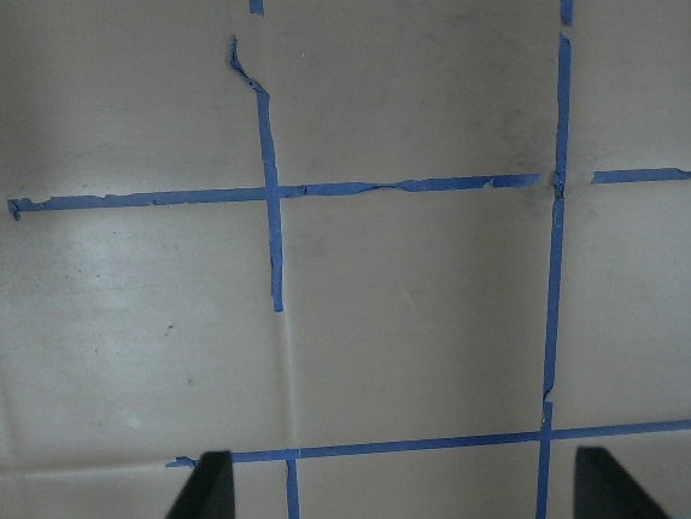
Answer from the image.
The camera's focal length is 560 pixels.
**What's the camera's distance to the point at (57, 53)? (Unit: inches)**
16.6 inches, roughly.

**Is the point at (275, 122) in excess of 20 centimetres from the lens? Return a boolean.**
true

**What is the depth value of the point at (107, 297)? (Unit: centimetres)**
46.9 centimetres from the camera.

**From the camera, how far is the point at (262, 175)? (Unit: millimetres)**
I'd say 450 millimetres.

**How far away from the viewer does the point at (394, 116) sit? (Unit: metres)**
The depth is 0.442 metres.

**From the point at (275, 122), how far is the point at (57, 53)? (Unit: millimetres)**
About 168 millimetres, straight-line.

